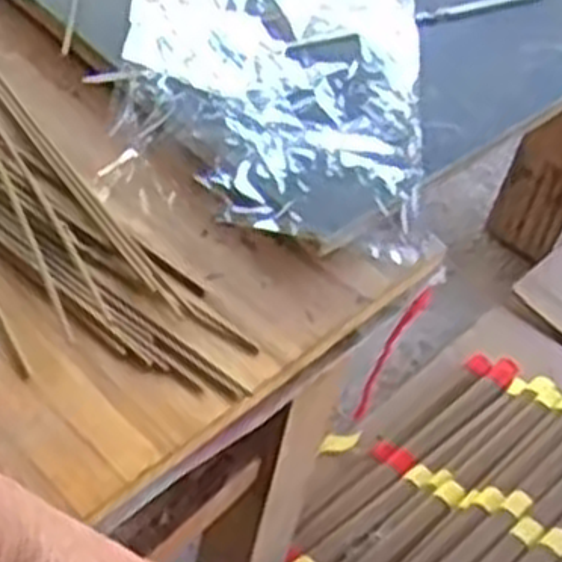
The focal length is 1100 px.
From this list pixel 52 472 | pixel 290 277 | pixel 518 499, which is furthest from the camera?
pixel 518 499

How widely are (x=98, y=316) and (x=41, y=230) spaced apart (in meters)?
0.059

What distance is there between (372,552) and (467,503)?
85 mm

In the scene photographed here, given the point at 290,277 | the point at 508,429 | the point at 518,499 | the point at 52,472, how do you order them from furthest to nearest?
1. the point at 508,429
2. the point at 518,499
3. the point at 290,277
4. the point at 52,472

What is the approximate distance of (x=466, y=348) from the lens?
108.7cm

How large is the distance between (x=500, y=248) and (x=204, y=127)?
0.698 m

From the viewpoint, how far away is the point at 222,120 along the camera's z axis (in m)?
0.585

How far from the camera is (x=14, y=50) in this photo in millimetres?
637

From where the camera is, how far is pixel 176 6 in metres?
0.633

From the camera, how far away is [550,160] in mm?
1121

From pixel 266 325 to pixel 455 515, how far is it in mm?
409

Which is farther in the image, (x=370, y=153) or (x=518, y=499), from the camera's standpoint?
(x=518, y=499)

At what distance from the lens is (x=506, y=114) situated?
0.656m

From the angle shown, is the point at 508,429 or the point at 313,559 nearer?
the point at 313,559

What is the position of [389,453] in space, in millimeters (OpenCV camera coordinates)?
(93, 150, 979)

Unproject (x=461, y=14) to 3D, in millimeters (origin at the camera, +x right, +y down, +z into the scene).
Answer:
(117, -173, 710)

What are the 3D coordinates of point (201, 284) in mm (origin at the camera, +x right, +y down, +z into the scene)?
(-39, 2, 548)

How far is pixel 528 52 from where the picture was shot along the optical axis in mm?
703

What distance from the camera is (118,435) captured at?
48.4 centimetres

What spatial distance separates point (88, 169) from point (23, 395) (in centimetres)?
14.1

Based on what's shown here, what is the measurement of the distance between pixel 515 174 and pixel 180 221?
0.664 metres

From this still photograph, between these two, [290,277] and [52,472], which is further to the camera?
[290,277]

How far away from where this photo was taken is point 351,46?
64.6 cm
